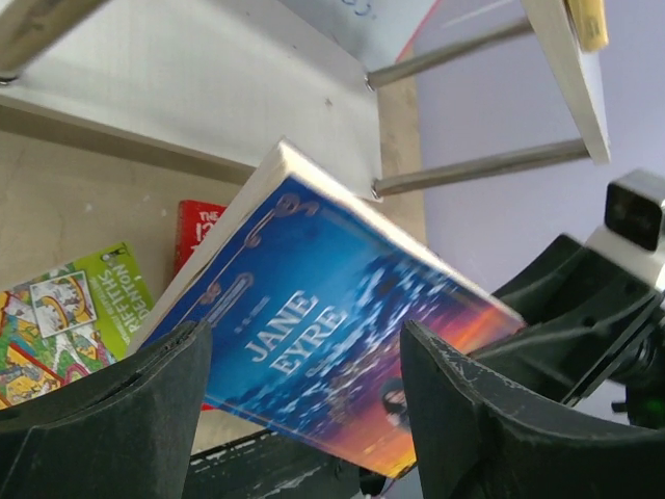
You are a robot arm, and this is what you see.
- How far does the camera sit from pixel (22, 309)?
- Roughly 29.1 centimeters
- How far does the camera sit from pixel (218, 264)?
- Roughly 19.4 centimeters
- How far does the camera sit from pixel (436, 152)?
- Roughly 96.9 centimeters
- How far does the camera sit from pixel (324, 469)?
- Roughly 56.9 centimeters
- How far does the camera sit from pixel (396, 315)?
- Roughly 23.5 centimeters
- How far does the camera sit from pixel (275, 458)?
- Roughly 50.2 centimeters
